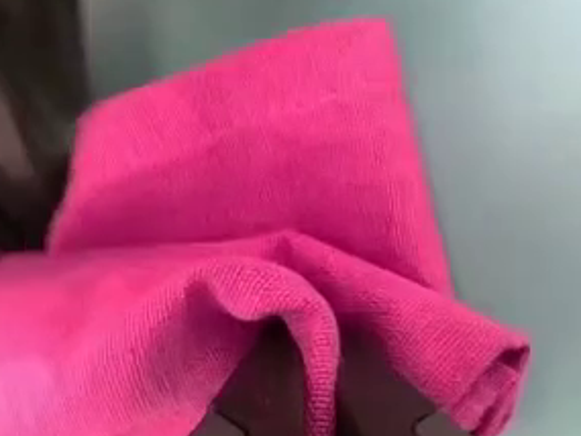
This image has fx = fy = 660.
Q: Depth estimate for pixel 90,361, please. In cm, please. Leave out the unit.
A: 11
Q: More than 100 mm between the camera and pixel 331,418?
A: nope
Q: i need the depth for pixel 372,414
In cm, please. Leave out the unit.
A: 7
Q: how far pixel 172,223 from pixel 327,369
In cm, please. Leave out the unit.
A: 7
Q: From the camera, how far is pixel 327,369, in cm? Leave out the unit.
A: 9
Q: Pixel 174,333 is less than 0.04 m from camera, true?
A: nope
